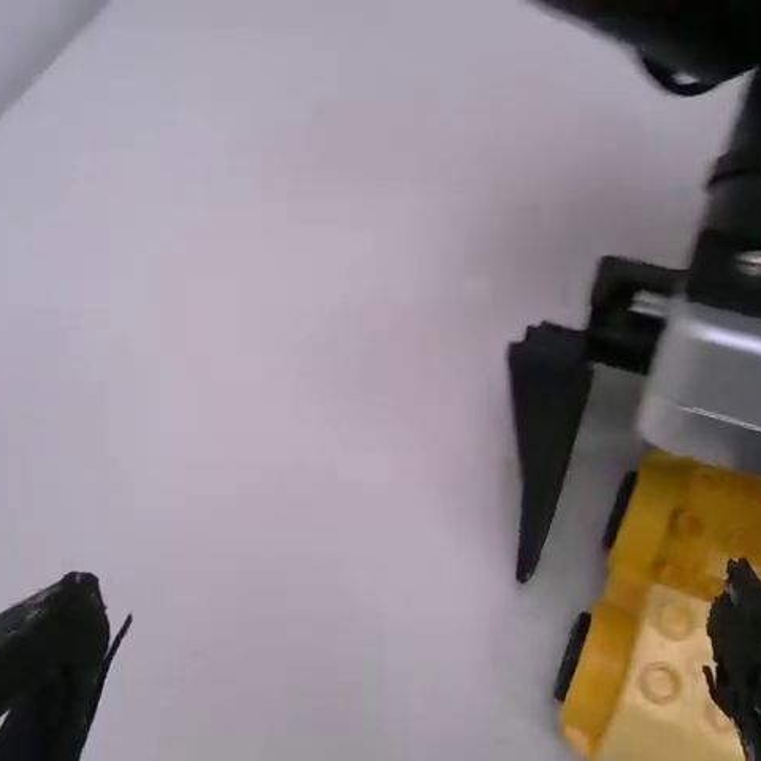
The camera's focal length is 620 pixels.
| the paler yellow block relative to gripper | 2.3 in right / 2.6 in down / 1.3 in forward |
